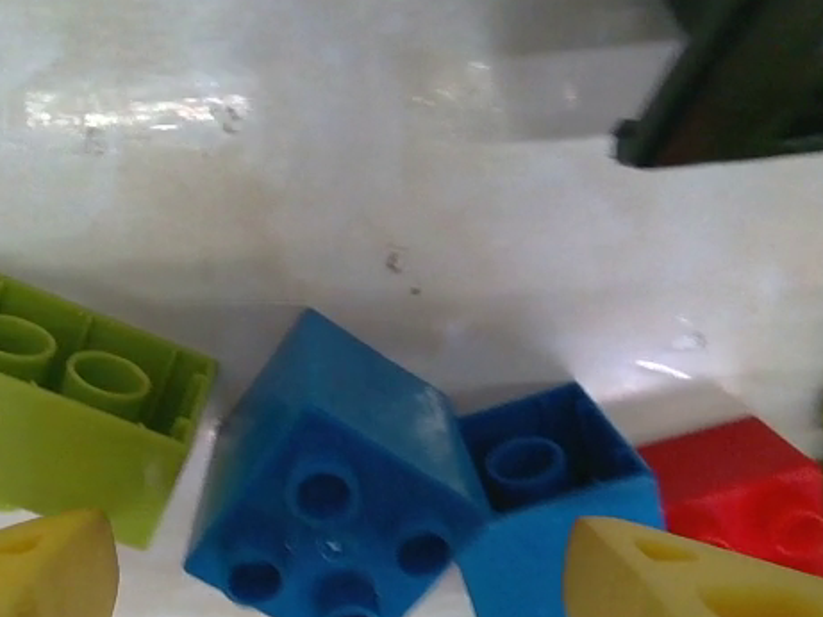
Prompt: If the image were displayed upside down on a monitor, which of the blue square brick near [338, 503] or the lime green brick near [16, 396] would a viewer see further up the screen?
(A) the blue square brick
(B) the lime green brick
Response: (A) the blue square brick

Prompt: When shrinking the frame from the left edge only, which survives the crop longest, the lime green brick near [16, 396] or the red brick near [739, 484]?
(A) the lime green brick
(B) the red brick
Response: (B) the red brick

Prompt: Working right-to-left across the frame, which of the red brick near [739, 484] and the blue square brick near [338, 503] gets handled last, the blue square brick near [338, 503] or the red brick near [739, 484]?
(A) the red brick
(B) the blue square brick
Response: (B) the blue square brick

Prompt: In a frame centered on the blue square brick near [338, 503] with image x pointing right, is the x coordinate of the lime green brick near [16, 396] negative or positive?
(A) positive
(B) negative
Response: (B) negative

